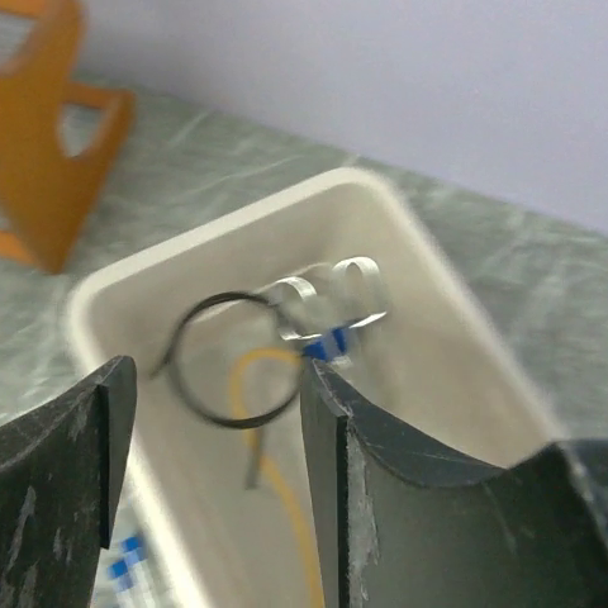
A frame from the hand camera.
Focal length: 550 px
Check the distance from my fingertips to the beige bin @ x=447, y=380.
Answer:
9.9 inches
